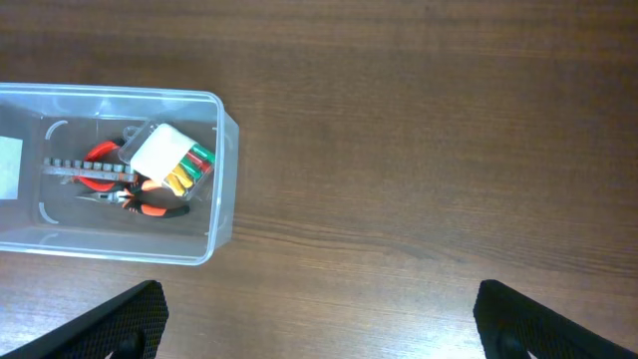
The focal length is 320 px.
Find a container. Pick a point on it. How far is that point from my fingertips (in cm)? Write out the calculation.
Where the fingertips would meet: pixel (315, 297), depth ≈ 9.5 cm
Container: pixel (58, 118), depth ≈ 46.0 cm
Forward = object depth − fingertip depth = 46.0 − 9.5 = 36.5 cm
Right of the fingertips ≈ -37.0 cm
Down from the fingertips ≈ -12.2 cm
Straight-line distance = √(forward² + right² + down²) = √(36.5² + (-37.0)² + (-12.2)²) = 53.4 cm
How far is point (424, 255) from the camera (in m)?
0.420
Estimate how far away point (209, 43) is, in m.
0.456
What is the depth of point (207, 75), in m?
0.454
